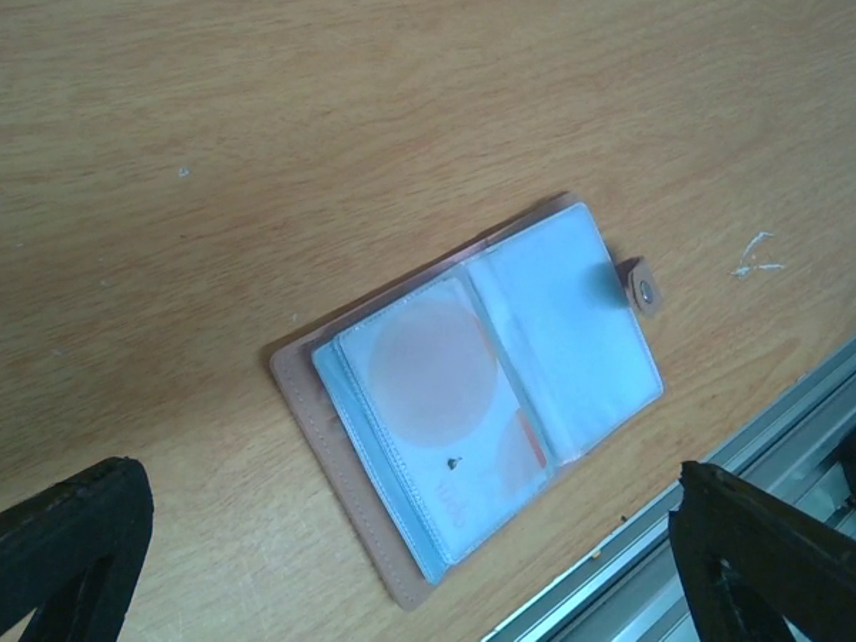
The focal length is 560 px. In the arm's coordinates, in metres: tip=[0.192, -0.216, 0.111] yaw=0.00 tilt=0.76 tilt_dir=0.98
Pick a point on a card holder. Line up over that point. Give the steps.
Card holder: at (444, 400)
Where the gripper would land: (266, 436)
Error right in the picture ≈ 0.061 m
Error up in the picture ≈ 0.013 m
Picture right, in the arm's axes = (cos(yaw), sin(yaw)) = (cos(0.00), sin(0.00)) = (1.000, 0.000)
Picture up, in the arm's axes = (-sin(yaw), cos(yaw)) = (0.000, 1.000)
Move = error right × picture right + error up × picture up = 0.061 × (1.000, 0.000) + 0.013 × (0.000, 1.000) = (0.061, 0.013) m
Goal = tip + move = (0.192, -0.216) + (0.061, 0.013) = (0.253, -0.203) m
Length of the move = √(0.061² + 0.013²) = 0.062 m
Lined up already (within 0.02 m)? 0.062 ≥ 0.02, so no
